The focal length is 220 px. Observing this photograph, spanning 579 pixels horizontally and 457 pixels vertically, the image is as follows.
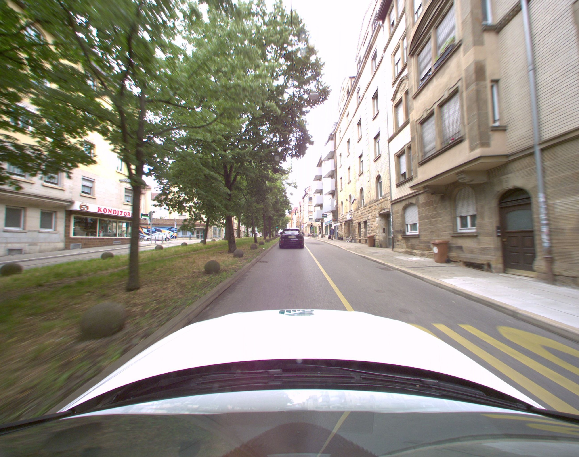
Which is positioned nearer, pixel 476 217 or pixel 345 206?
pixel 476 217

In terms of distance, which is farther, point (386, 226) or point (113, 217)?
point (113, 217)

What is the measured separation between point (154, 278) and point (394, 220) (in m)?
13.0

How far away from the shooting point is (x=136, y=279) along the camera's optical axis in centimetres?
592

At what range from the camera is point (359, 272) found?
25.5 feet

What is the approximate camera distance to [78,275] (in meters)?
6.76

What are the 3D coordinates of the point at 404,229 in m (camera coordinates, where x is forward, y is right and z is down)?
(12.81, 6.56, 0.16)

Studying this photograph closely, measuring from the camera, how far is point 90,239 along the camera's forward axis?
1962 centimetres

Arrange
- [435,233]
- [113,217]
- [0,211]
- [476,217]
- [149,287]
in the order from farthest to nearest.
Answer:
[113,217]
[0,211]
[435,233]
[476,217]
[149,287]

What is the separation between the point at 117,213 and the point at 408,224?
84.9ft

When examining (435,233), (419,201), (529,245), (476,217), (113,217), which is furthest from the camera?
(113,217)

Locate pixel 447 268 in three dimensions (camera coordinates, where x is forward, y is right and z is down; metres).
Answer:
(7.71, 5.48, 1.44)

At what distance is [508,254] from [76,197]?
28.0 metres

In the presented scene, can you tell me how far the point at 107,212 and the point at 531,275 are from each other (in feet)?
92.9

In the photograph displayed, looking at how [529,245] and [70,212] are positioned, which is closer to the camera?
[529,245]

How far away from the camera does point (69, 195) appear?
17.2 metres

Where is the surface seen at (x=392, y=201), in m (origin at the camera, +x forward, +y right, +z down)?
(13.78, 6.30, -1.64)

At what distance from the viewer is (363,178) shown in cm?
2019

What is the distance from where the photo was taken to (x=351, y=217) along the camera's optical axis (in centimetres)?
2406

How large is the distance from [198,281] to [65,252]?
732 inches

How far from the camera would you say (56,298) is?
4.32 m

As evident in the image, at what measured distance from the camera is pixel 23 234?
1481 cm

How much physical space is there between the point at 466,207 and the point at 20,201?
84.5ft
